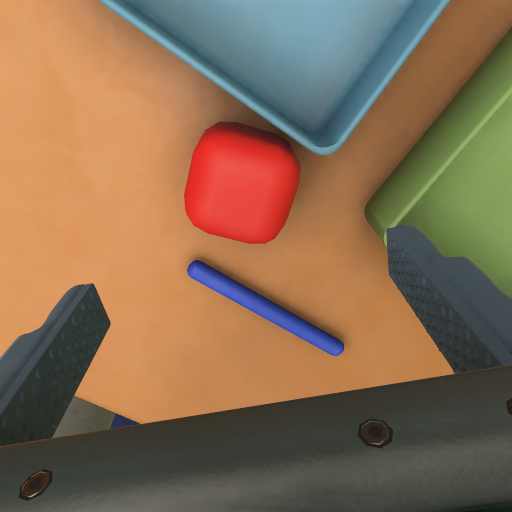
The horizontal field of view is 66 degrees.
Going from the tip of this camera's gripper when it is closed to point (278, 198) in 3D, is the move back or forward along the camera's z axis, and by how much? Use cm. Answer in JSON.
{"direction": "forward", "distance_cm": 5.4}

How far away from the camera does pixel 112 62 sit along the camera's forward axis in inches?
9.02

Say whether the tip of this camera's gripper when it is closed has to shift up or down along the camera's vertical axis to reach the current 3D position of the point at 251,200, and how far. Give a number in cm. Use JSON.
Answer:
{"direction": "up", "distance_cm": 3.7}

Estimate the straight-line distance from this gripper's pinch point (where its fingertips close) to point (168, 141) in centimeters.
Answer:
13.5

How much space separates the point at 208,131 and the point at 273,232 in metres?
0.064

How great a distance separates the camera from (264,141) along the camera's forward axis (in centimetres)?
20.4

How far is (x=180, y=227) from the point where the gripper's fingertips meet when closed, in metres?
0.134

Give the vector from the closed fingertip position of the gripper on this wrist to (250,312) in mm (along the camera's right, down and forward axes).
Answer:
(1, 35, 154)

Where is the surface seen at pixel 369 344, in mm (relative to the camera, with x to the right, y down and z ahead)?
(92, 72, 322)

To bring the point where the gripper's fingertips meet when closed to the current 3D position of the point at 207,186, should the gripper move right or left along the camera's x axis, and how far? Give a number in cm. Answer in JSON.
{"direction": "left", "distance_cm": 1.9}

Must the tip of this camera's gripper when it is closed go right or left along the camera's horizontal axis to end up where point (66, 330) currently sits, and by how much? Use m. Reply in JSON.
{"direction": "left", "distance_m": 0.056}

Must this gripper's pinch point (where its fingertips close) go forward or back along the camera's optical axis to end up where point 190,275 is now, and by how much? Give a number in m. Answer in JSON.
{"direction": "forward", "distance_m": 0.127}

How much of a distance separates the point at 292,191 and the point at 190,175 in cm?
5.5

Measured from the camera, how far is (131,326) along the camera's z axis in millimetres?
311

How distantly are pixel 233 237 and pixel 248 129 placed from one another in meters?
0.059

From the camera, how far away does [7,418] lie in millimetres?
95

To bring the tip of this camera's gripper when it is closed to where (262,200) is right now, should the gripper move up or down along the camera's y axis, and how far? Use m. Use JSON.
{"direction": "up", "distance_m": 0.037}

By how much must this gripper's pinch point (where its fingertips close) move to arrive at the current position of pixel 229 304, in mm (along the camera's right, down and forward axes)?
(-15, 29, 151)

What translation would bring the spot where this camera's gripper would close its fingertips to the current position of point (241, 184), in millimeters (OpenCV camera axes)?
(-2, -45, 48)

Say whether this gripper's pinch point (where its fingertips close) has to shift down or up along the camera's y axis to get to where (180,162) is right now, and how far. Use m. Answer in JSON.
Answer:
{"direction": "up", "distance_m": 0.069}
